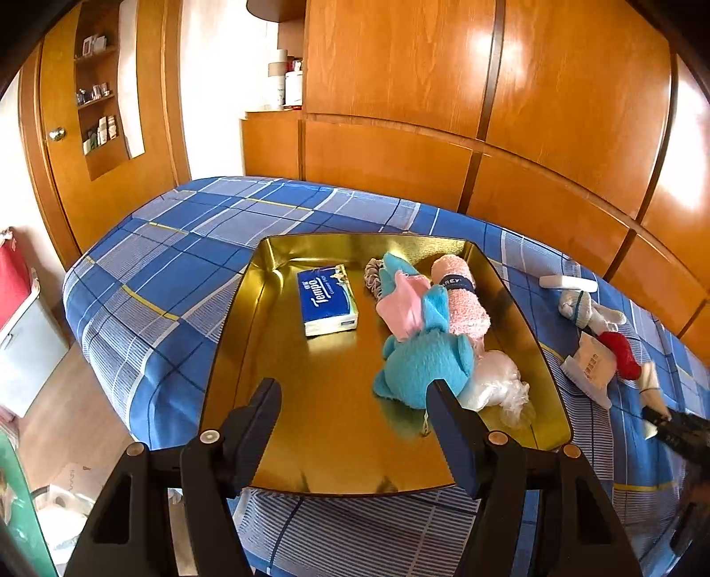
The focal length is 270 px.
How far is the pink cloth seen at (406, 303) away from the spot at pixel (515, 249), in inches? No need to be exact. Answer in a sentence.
From the pink cloth seen at (406, 303) to the spot at pixel (515, 249) it is 13 in.
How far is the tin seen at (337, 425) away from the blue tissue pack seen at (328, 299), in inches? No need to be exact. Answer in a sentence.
From the tin seen at (337, 425) to the blue tissue pack seen at (328, 299) it is 5 in.
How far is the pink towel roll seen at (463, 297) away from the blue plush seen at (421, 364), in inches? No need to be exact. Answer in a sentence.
From the pink towel roll seen at (463, 297) to the blue plush seen at (421, 364) it is 4 in.
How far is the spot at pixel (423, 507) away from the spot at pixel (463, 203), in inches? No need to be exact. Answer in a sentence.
From the spot at pixel (423, 507) to the spot at pixel (463, 203) it is 20 in.
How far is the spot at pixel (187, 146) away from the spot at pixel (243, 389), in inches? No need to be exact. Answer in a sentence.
From the spot at pixel (187, 146) to the spot at pixel (243, 389) it is 72 in.
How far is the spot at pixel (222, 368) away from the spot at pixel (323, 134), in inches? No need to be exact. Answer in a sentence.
From the spot at pixel (222, 368) to the spot at pixel (323, 134) it is 21 in.
